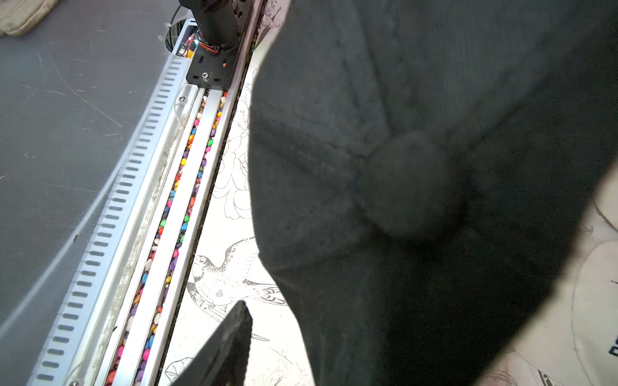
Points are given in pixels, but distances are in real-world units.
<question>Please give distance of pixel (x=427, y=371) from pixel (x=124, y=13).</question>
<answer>62.4 cm</answer>
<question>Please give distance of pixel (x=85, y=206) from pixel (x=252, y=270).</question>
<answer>24.2 cm</answer>
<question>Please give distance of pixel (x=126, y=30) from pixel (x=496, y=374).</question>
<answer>72.8 cm</answer>
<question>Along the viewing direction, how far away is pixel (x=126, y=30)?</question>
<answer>39.3 cm</answer>
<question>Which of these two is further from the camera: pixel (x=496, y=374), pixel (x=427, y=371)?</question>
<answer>pixel (x=496, y=374)</answer>
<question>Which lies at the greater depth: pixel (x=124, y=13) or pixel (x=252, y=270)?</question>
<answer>pixel (x=124, y=13)</answer>
